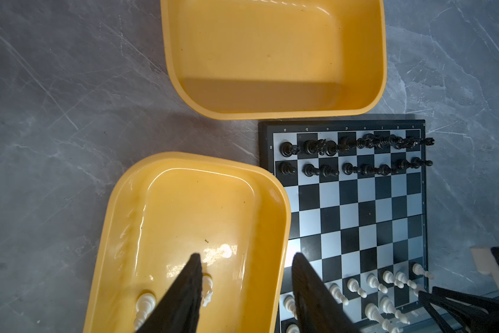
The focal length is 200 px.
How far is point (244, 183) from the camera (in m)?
0.26
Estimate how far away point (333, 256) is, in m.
0.28
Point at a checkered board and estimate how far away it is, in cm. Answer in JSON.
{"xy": [357, 231], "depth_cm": 28.8}
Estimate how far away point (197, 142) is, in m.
0.24
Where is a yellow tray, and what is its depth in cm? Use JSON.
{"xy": [188, 203], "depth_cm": 23.6}
